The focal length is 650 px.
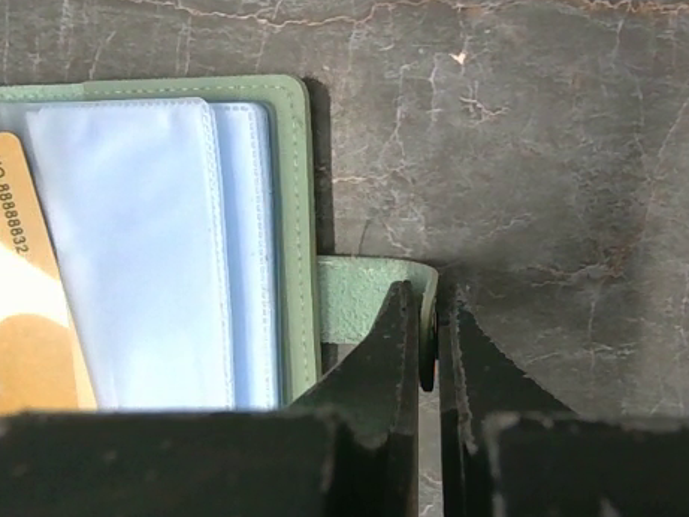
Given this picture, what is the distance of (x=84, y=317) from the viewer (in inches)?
6.90

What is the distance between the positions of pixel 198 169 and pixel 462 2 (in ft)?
0.237

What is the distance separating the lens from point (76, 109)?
16.4 cm

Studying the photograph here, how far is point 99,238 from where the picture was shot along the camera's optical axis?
0.554 ft

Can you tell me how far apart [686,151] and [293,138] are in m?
0.089

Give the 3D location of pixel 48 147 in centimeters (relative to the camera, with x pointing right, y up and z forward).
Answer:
(-7.1, 2.7, 16.7)

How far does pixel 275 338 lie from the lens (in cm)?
16.1

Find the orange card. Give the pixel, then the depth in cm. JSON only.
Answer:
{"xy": [35, 354], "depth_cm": 17.8}

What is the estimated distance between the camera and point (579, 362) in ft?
0.478

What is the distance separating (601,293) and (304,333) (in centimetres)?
7.1

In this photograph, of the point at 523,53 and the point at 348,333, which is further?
the point at 348,333

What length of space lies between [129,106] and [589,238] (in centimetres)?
11.2

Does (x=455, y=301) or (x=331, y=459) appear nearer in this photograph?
(x=331, y=459)

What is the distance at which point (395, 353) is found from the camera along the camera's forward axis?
0.100m

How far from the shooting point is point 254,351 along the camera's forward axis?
164 millimetres

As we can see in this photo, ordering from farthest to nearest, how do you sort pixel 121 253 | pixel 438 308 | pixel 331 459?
pixel 121 253
pixel 438 308
pixel 331 459

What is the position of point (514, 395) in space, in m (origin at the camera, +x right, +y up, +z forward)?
(0.022, -0.018, 0.083)

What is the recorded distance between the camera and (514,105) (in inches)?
5.47
